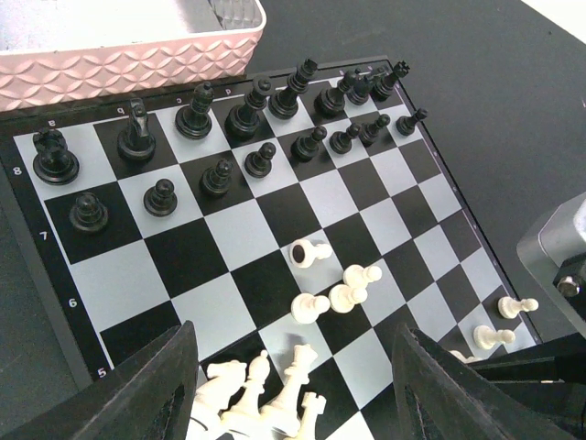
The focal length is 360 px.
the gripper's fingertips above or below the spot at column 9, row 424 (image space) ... above
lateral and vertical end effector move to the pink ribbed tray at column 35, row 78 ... 114 millimeters left, 61 millimeters up
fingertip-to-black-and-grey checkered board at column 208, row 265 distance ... 95 millimeters
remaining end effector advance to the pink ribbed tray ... 92 millimeters
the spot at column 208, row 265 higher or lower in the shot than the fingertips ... higher
